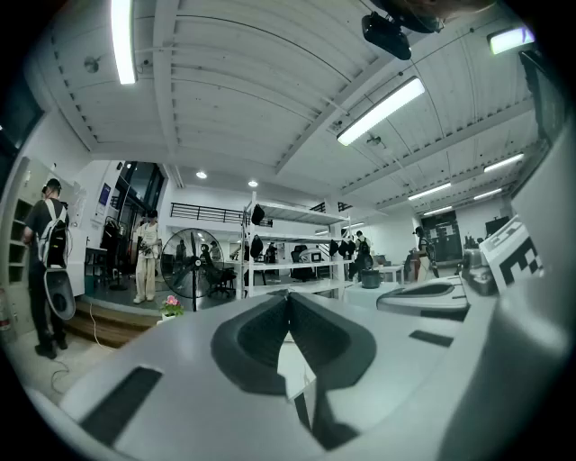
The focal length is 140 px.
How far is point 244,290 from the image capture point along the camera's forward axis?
1.960 meters

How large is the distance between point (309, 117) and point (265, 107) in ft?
1.950

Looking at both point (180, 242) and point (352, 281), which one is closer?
point (180, 242)

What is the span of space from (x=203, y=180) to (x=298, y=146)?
6.392 metres

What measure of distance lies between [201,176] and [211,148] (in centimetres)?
499.7

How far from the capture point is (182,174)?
550.8 cm

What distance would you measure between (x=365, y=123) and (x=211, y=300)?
12.189 feet

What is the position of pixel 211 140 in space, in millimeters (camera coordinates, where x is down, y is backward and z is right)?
(-1396, -1811, -1220)

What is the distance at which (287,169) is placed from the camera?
107.10 inches

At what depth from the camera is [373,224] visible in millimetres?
5443

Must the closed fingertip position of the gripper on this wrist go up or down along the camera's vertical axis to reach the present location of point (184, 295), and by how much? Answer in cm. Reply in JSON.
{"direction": "down", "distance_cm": 67.5}

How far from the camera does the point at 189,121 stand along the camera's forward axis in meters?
1.363

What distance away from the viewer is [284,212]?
218.0cm

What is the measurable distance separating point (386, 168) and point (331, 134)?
1620 mm

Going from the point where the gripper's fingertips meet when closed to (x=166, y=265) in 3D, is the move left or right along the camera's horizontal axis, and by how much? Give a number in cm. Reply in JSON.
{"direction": "left", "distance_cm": 123.8}

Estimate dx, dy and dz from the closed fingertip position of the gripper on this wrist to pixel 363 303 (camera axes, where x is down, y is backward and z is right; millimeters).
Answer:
(925, -1360, 955)

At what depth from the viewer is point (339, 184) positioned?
128.78 inches

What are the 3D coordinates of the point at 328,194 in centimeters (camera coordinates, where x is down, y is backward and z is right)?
(-84.0, -329.4, 104.0)

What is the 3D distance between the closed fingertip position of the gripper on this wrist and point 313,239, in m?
2.182

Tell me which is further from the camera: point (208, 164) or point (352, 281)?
point (352, 281)

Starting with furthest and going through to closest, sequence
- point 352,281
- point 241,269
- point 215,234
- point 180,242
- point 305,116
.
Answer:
point 215,234
point 352,281
point 241,269
point 305,116
point 180,242

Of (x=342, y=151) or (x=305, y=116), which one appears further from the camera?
(x=342, y=151)

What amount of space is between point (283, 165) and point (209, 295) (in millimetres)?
3057

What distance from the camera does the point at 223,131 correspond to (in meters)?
1.665

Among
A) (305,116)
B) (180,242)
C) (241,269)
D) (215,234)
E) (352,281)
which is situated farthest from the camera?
(215,234)

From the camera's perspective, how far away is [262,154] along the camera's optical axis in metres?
2.262

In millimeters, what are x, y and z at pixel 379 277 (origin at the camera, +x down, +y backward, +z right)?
(694, -1597, 1257)
